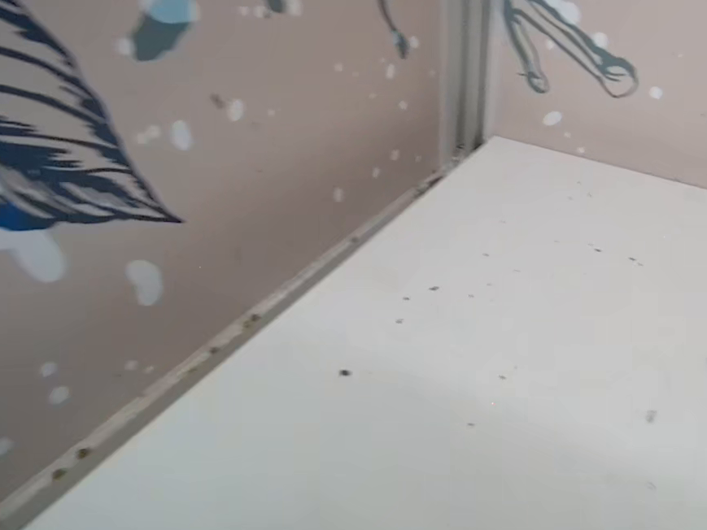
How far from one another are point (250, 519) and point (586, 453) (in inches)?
5.62

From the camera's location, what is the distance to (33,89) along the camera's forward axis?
274 millimetres

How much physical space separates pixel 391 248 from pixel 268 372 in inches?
4.87

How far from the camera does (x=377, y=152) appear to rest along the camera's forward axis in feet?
1.58

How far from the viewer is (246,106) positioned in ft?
1.19

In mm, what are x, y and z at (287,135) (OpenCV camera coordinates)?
(-38, -81, 396)

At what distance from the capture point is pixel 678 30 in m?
0.42

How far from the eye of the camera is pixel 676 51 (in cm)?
42.6

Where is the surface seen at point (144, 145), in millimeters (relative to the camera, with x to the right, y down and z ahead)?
(-99, -56, 319)

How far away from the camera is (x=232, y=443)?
0.862 feet

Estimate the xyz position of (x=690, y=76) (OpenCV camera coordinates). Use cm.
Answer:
(29.3, -15.7, 42.6)

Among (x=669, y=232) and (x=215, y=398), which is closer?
(x=215, y=398)

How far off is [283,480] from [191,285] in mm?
157

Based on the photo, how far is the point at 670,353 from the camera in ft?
0.89

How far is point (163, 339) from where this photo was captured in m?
0.36

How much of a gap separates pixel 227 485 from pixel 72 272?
5.10 inches

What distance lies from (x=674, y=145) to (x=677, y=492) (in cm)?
35.5

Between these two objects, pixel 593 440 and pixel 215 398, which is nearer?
pixel 593 440

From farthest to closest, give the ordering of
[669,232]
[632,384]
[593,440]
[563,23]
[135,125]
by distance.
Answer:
[563,23] > [669,232] > [135,125] > [632,384] > [593,440]

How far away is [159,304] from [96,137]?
94 millimetres

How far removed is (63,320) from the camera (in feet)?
1.02

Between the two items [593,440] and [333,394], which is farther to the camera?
[333,394]

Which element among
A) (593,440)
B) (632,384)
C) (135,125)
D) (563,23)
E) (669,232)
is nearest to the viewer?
(593,440)
